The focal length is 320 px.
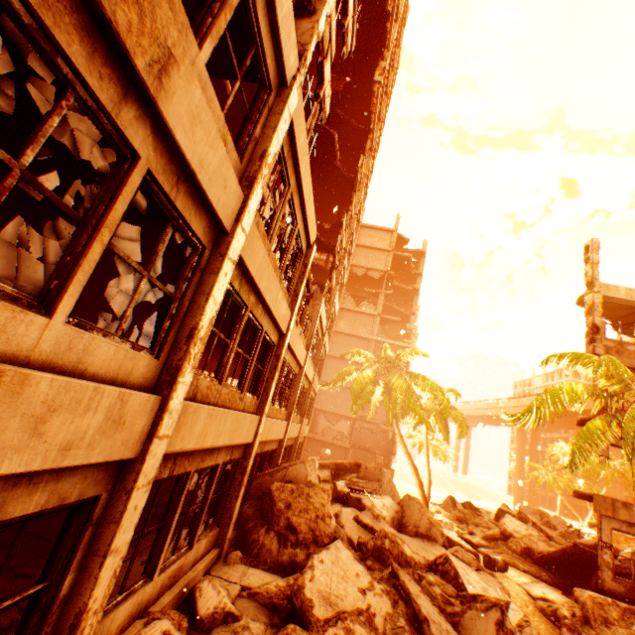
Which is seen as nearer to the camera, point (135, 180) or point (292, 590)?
point (135, 180)

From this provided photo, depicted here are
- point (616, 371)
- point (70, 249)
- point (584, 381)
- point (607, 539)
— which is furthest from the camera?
point (584, 381)

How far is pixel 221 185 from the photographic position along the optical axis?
4020mm

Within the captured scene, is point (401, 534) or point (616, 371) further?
point (401, 534)

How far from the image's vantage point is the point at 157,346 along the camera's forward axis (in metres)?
3.75

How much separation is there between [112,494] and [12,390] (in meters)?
2.03

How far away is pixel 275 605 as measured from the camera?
20.3 feet

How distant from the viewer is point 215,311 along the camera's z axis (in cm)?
445

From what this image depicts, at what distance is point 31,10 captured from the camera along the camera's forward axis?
183cm

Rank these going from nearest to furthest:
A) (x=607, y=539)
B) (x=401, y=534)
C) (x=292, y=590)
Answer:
(x=292, y=590)
(x=401, y=534)
(x=607, y=539)

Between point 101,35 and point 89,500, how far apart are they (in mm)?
4043

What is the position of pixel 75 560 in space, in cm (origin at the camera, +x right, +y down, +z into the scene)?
(-238, 239, 312)

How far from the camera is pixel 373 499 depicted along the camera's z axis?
37.1 feet

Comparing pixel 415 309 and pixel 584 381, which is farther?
pixel 584 381

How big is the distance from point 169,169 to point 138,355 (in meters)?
1.95

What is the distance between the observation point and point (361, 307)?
130 feet

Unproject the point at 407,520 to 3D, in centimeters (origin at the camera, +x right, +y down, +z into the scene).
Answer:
(329, 743, 1162)

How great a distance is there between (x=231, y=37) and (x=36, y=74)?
331cm

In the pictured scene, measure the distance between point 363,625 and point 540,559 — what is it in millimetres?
14399

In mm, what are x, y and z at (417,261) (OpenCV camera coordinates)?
(15124, -8503, 48156)

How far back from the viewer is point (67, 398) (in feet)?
8.14

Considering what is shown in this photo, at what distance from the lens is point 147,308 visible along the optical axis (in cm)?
1184

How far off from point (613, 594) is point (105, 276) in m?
20.7
